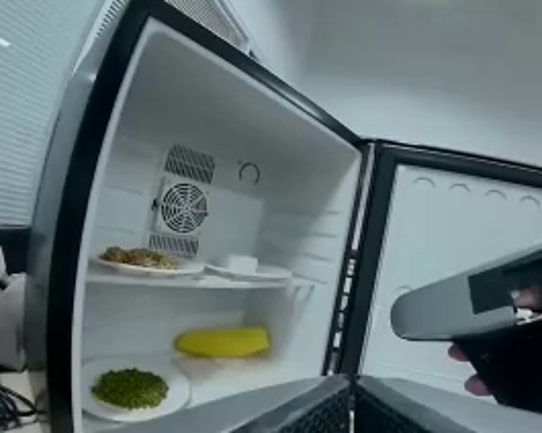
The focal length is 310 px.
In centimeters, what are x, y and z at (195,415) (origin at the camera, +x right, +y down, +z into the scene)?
(-2.4, 5.6, 8.1)

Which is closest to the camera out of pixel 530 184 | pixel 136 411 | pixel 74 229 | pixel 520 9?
pixel 74 229

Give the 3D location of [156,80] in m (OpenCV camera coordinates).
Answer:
(-0.143, -0.162, 0.362)

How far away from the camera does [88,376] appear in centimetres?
36.1

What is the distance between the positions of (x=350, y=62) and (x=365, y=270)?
299.1 cm

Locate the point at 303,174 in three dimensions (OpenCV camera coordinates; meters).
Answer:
(0.059, -0.079, 0.573)

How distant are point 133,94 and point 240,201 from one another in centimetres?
26.7

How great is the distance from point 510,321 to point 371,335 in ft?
1.24

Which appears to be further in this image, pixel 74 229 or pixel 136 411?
pixel 136 411

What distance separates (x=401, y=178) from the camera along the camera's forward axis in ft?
1.50

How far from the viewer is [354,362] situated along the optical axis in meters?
0.45

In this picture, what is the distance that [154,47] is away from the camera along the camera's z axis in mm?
285

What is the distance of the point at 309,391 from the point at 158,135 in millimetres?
473

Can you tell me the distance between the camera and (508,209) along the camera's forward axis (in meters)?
0.39

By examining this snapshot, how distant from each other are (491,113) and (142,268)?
297.8 centimetres

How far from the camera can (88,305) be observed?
428mm

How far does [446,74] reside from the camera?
242.9 centimetres

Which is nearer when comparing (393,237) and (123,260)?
(123,260)

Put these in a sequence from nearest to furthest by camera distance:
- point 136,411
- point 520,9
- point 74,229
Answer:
point 74,229 → point 136,411 → point 520,9

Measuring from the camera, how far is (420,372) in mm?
409

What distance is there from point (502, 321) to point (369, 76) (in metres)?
3.13

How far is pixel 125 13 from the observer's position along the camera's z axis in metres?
0.24

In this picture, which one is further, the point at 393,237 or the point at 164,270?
the point at 393,237
